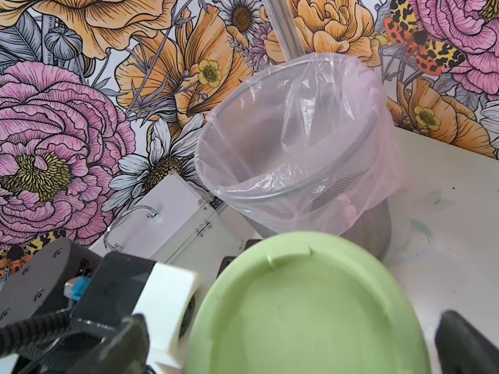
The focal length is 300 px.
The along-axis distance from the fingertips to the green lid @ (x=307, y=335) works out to 0.7 cm.
